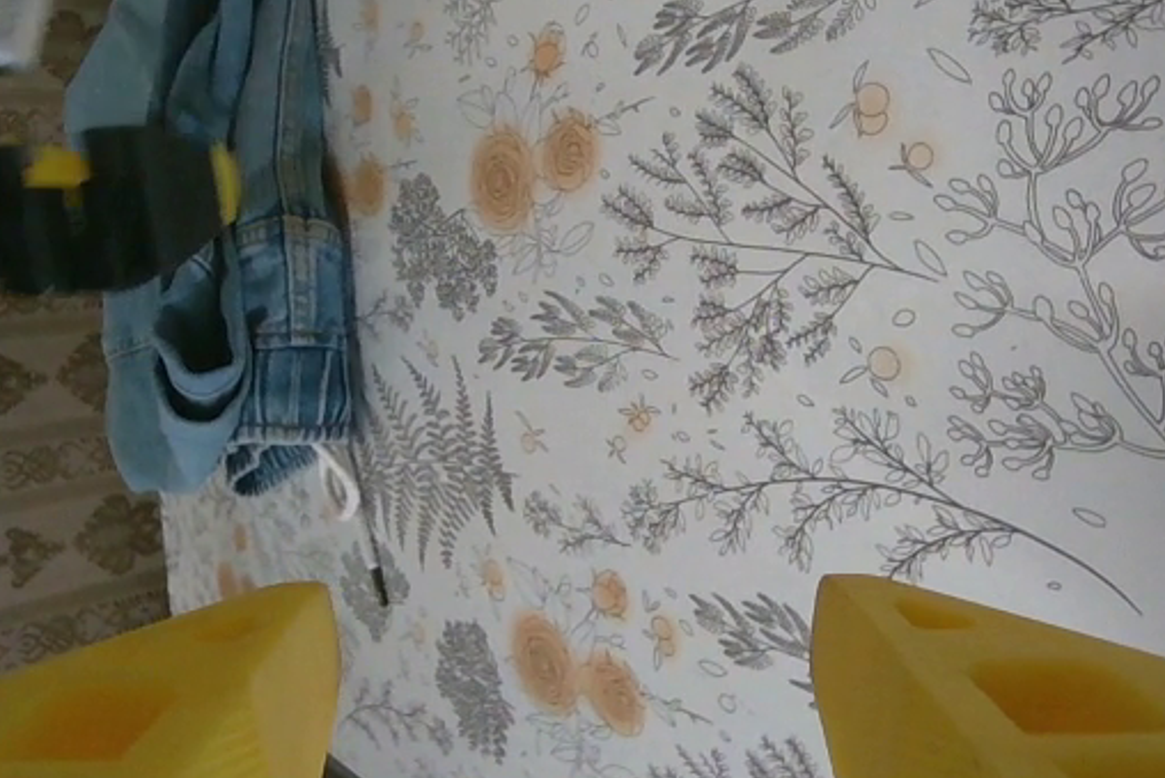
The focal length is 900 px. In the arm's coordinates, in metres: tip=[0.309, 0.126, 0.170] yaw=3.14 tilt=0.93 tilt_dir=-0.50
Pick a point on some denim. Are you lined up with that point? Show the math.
Denim: at (228, 349)
Going straight down, the gripper lands at: (1117, 412)
Gap right in the image ≈ -0.361 m
Gap up in the image ≈ -0.010 m (as if seen from straight overhead; perspective puts the point's pixel above the landing spot)
Image right, in the arm's axes = (cos(yaw), sin(yaw)) = (cos(3.14), sin(3.14)) = (-1.000, 0.002)
Image up, in the arm's axes = (-sin(yaw), cos(yaw)) = (-0.002, -1.000)
Move = gap right · image right + gap up · image up = -0.361 · (-1.000, 0.002) + (-0.010) · (-0.002, -1.000) = (0.361, 0.009) m
Goal = tip + move = (0.309, 0.126) + (0.361, 0.009) = (0.670, 0.135) m
Length of the move = √(0.361² + 0.009²) = 0.361 m
Lined up (within 0.02 m)? 0.361 ≥ 0.02, so no
